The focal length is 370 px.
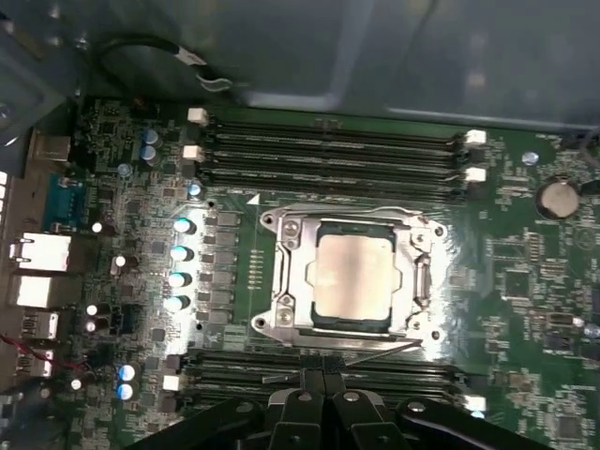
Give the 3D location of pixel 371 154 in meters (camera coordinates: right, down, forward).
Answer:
(0.041, -0.043, 0.211)

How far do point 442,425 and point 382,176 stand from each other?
13.8cm

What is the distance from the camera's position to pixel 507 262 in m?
0.21

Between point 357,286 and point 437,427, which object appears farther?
point 357,286

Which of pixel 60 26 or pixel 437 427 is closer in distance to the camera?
pixel 437 427

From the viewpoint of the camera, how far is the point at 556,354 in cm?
20.4

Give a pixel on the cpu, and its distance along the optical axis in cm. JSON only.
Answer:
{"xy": [352, 277], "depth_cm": 19.8}

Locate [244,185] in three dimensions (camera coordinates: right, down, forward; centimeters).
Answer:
(-3.1, -2.5, 20.7)

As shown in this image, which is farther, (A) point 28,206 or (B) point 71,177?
(B) point 71,177

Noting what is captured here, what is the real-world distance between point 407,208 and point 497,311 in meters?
0.08

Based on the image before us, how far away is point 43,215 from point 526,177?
0.881 feet

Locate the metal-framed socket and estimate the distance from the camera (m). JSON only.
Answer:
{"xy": [281, 281], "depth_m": 0.200}

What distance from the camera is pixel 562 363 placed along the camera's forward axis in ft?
0.67

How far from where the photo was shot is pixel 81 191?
0.677ft

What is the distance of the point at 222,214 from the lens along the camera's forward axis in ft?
0.66

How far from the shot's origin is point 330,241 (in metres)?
0.20

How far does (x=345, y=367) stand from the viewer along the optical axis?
0.20 m

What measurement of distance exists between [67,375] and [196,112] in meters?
0.15

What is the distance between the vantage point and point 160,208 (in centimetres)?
20.8
